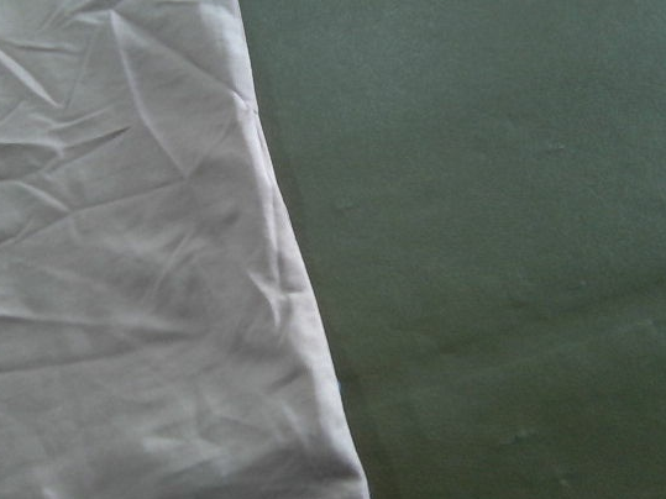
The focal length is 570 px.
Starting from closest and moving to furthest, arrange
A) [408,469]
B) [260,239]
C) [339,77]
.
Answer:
[408,469] < [260,239] < [339,77]

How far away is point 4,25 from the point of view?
0.734 ft

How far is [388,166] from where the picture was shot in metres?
0.191

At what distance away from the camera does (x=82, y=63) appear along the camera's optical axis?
21.5cm

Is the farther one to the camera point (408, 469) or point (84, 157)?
point (84, 157)

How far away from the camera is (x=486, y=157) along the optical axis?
7.45 inches

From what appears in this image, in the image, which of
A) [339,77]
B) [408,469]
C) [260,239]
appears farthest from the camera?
[339,77]

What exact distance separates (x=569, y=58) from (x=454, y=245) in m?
0.081

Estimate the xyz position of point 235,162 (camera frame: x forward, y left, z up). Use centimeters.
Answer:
(19.3, 3.3, 3.0)

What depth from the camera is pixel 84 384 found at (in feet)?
0.573

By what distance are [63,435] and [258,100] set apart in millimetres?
126

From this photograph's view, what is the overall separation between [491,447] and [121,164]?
0.150 m

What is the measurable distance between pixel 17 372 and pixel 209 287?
0.214 feet

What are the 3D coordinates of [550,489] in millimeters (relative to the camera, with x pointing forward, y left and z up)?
(156, -58, -64)

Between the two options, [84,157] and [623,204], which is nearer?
[623,204]

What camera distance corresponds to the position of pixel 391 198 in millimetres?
187

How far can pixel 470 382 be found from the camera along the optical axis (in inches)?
6.55

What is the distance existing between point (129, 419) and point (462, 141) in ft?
0.451

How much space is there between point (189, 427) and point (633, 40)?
19.6cm

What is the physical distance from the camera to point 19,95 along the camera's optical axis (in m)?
0.212

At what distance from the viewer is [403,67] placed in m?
0.204

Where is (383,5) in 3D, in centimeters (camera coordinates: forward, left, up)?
(21.3, -1.9, 9.2)

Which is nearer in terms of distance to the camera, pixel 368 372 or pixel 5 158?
pixel 368 372
